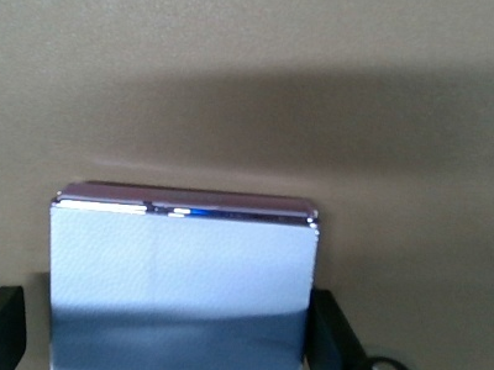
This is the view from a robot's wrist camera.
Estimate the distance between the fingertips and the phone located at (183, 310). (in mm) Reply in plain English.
The distance from the fingertips to the phone located at (183, 310) is 34 millimetres.
